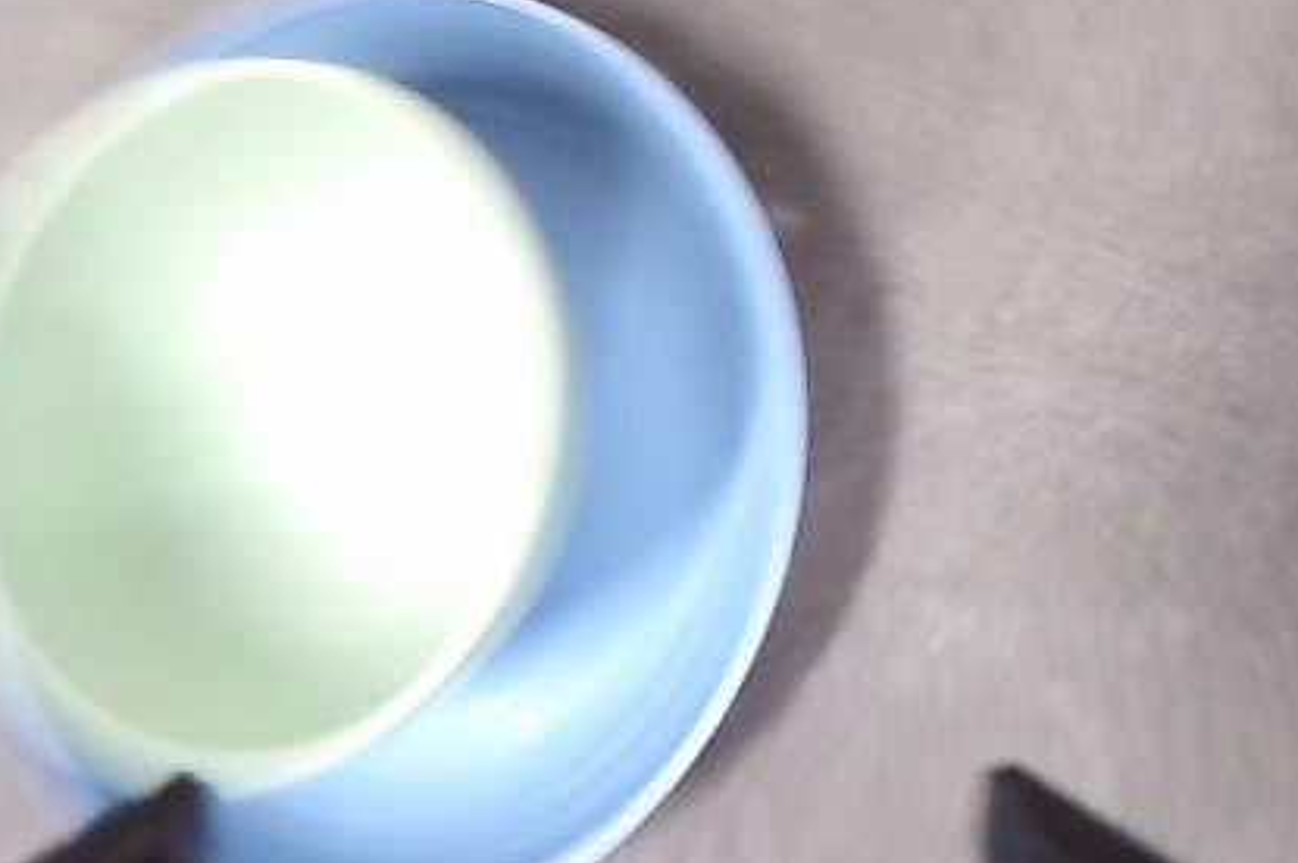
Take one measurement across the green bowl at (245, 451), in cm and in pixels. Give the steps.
Physical size ~ 12.9 cm
Edge pixels: (225, 785), (266, 61)
Apparent size = sqrt((266 - 225)**2 + (785 - 61)**2) = 725 px
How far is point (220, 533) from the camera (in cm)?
30.5
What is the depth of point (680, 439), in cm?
27.3
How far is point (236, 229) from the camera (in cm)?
29.3
